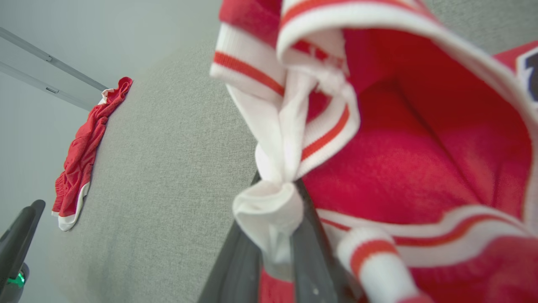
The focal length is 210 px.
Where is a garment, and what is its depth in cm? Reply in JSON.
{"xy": [73, 179], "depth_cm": 36.3}
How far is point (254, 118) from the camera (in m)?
0.076
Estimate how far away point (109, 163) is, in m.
0.346
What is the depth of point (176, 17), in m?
0.663
